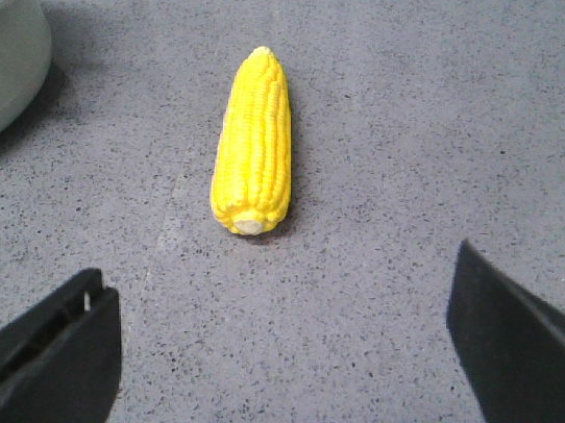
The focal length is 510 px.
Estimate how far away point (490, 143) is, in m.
0.39
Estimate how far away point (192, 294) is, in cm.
31.2
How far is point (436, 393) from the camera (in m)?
0.27
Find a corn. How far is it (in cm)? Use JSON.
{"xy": [251, 168], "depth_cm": 32.0}
